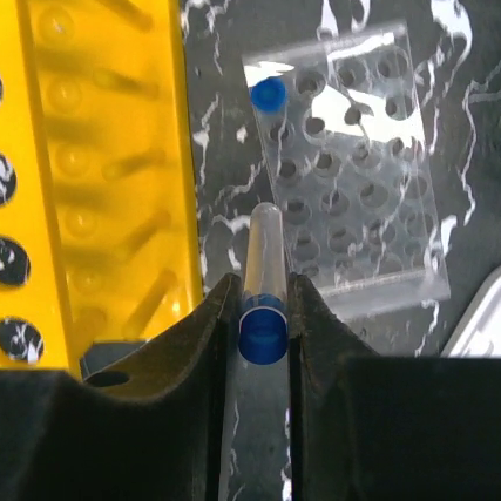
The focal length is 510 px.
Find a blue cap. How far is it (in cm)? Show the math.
Position in the image: (263, 337)
Opposite edges: (263, 306), (263, 364)
Span in the image = 364 − 306 = 58 px
True span ≈ 1.4 cm
Depth = focal length × true span / span in the image = 510 × 1.4 / 58 = 12.3 cm
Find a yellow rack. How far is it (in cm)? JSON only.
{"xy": [73, 31], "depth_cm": 24.2}
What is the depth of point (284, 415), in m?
0.302
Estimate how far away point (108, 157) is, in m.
0.254
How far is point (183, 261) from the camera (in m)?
0.266
